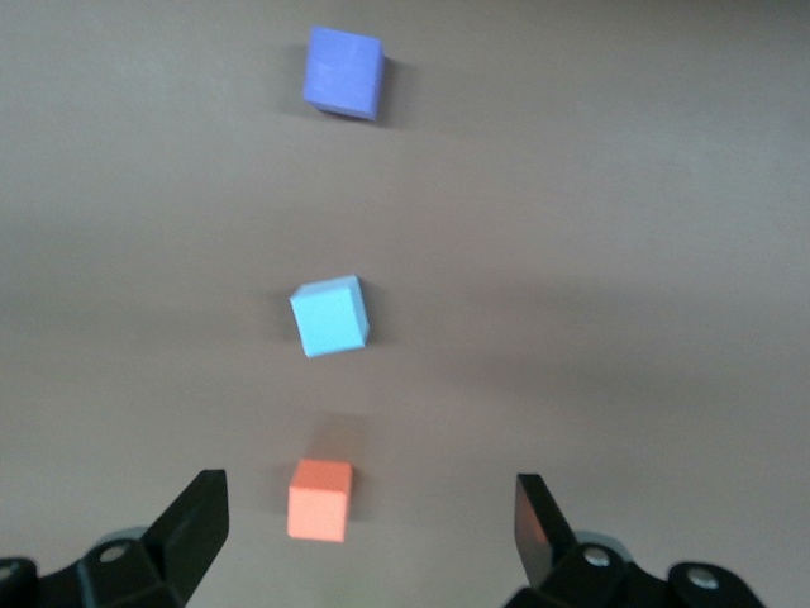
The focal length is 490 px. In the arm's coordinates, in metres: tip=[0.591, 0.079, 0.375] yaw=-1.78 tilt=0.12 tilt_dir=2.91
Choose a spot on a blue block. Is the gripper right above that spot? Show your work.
Blue block: at (344, 62)
Where the gripper would land: (395, 281)
Offset right in the picture ≈ -0.038 m
Offset up in the picture ≈ 0.204 m
Picture right, in the arm's axes = (cos(yaw), sin(yaw)) = (cos(-1.78), sin(-1.78)) = (-0.208, -0.978)
Picture up, in the arm's axes = (-sin(yaw), cos(yaw)) = (0.978, -0.208)
Move = offset right * picture right + offset up * picture up = -0.038 * (-0.208, -0.978) + 0.204 * (0.978, -0.208) = (0.207, -0.005) m
Target = tip + move = (0.591, 0.079) + (0.207, -0.005) = (0.798, 0.074) m
Length of the move = sqrt(0.207^2 + (-0.005)^2) = 0.207 m
Lined up (within 0.02 m)? 0.207 >= 0.02, so no
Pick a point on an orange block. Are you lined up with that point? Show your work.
Orange block: at (322, 481)
Where the gripper would land: (395, 281)
Offset right in the picture ≈ -0.087 m
Offset up in the picture ≈ -0.223 m
Picture right, in the arm's axes = (cos(yaw), sin(yaw)) = (cos(-1.78), sin(-1.78)) = (-0.208, -0.978)
Picture up, in the arm's axes = (-sin(yaw), cos(yaw)) = (0.978, -0.208)
Move = offset right * picture right + offset up * picture up = -0.087 * (-0.208, -0.978) + (-0.223) * (0.978, -0.208) = (-0.200, 0.131) m
Target = tip + move = (0.591, 0.079) + (-0.200, 0.131) = (0.391, 0.210) m
Length of the move = sqrt((-0.200)^2 + 0.131^2) = 0.239 m
Lined up (within 0.02 m)? 0.239 >= 0.02, so no
